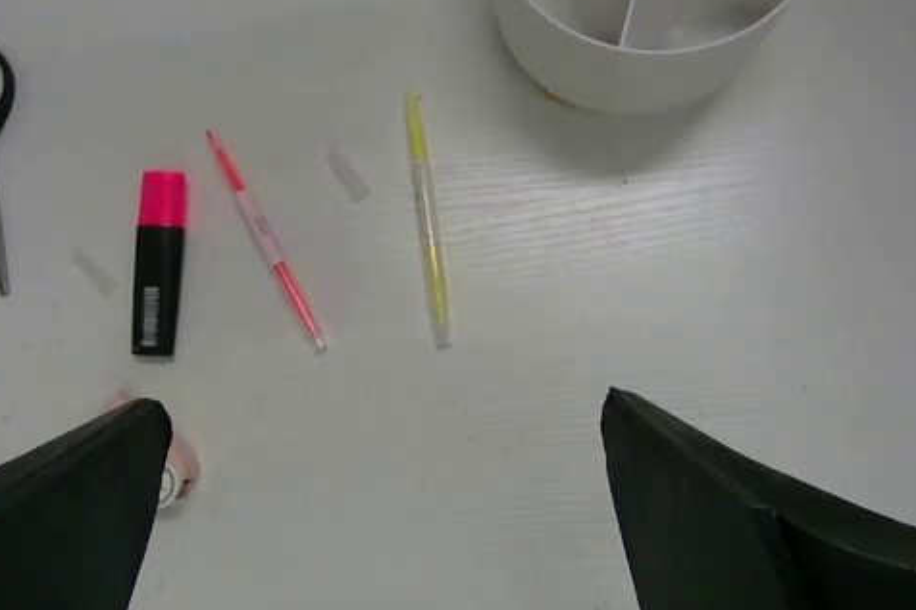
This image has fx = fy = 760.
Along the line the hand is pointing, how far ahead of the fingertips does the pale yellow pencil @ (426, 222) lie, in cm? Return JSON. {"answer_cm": 22.9}
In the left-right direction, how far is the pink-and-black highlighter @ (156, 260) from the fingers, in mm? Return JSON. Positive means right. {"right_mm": -134}
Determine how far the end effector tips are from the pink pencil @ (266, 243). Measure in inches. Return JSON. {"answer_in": 11.6}
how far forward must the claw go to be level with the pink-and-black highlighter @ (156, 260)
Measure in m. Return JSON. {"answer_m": 0.213}
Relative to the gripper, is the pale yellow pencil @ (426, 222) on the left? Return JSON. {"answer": false}
